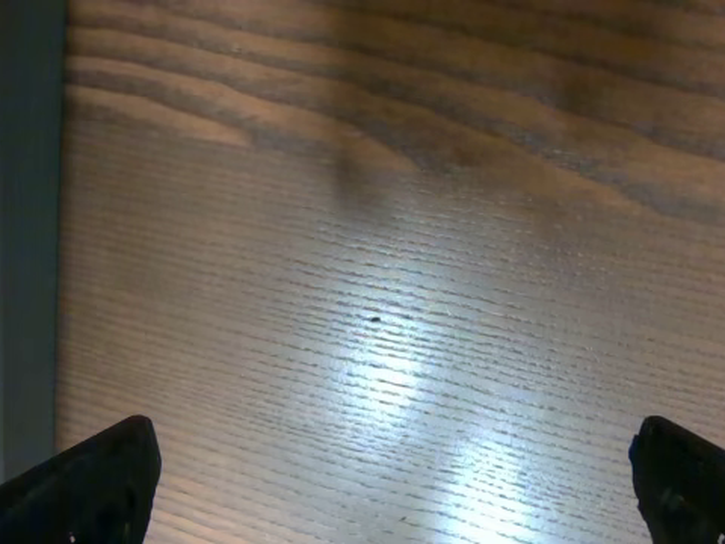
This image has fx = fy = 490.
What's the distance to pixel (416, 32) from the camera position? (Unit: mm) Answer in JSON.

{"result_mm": 157}

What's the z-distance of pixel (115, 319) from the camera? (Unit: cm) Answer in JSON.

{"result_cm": 20.5}

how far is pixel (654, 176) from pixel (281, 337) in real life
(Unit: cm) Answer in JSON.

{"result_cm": 14.3}

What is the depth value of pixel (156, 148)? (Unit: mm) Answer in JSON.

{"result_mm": 184}

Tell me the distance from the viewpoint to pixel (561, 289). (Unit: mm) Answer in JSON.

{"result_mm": 166}

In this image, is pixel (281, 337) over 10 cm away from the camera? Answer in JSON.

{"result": true}

